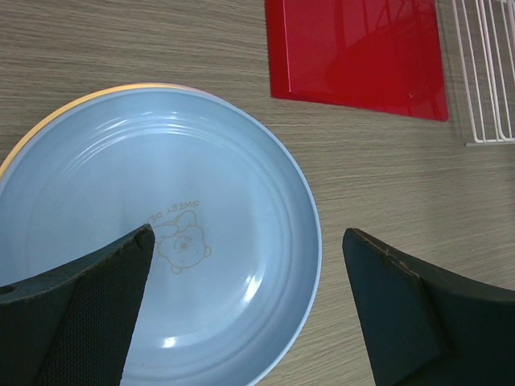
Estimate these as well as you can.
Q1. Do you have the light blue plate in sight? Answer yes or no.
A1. yes

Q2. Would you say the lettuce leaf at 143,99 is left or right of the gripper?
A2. can't see any lettuce leaf

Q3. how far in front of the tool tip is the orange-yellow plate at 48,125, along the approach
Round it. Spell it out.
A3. six centimetres

